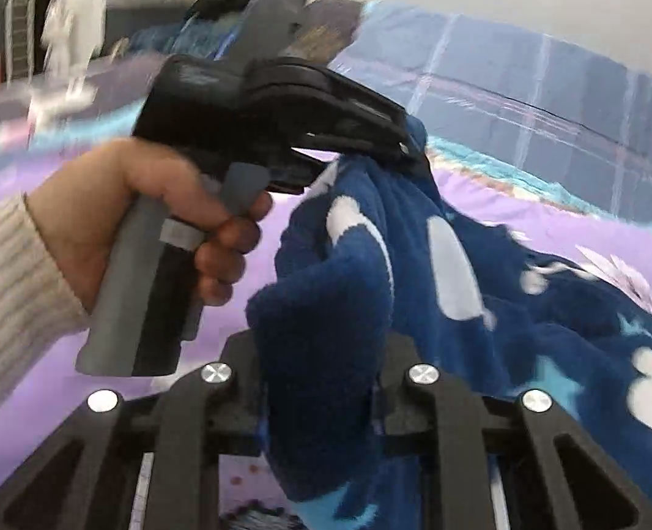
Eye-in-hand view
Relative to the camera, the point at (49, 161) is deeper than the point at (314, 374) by thirty-six centimetres.
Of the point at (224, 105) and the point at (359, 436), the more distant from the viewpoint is the point at (224, 105).
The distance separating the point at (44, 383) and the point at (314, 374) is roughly twenty-two centimetres.
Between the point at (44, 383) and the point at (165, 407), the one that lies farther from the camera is the point at (44, 383).
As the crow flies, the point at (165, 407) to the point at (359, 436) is five centimetres.
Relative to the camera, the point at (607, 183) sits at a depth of seventy-six centimetres.
